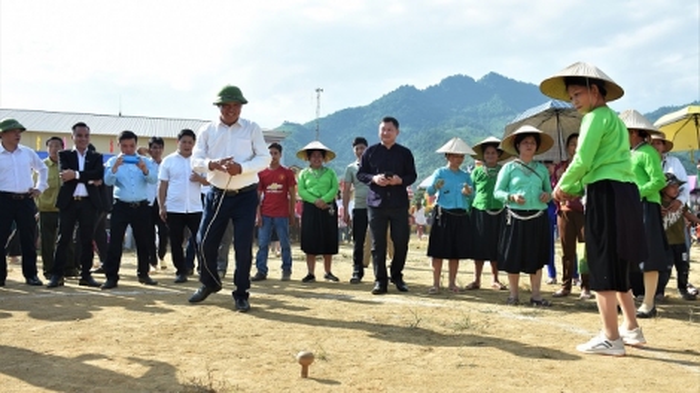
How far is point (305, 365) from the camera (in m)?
3.910
